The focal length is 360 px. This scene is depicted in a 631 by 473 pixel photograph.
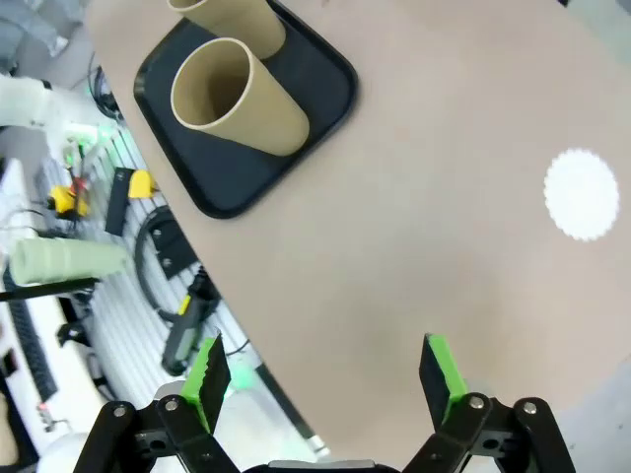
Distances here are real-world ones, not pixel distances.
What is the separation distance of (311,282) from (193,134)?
26.5 centimetres

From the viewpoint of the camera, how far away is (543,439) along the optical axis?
0.07 metres

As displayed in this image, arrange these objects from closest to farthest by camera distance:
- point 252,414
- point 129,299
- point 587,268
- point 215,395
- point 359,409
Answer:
point 215,395 → point 587,268 → point 359,409 → point 252,414 → point 129,299

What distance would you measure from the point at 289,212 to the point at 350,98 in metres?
0.15

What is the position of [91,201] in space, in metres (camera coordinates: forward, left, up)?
(0.747, 0.548, 0.108)

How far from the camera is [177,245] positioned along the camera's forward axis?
63.9cm

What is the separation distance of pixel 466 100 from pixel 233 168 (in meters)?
0.30

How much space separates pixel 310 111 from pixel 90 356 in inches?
30.76

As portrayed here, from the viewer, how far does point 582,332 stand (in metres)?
0.31

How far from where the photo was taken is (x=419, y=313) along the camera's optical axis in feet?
1.23

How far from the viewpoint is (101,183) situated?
2.403 ft

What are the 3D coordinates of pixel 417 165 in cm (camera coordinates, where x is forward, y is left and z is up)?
(37.4, -11.1, 8.8)

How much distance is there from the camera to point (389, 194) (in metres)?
0.39

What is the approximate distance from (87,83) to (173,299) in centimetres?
64.9

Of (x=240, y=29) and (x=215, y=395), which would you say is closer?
(x=215, y=395)

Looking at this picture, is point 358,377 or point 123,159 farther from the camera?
point 123,159

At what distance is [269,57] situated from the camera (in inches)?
16.84

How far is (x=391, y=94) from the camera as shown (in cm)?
38.1

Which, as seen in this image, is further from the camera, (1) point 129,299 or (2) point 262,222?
(1) point 129,299

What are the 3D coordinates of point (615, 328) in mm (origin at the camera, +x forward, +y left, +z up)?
(298, -344, -95)

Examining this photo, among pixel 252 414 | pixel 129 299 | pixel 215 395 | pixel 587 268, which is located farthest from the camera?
pixel 129 299

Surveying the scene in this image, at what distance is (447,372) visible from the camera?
0.352ft

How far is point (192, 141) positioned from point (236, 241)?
0.16 metres
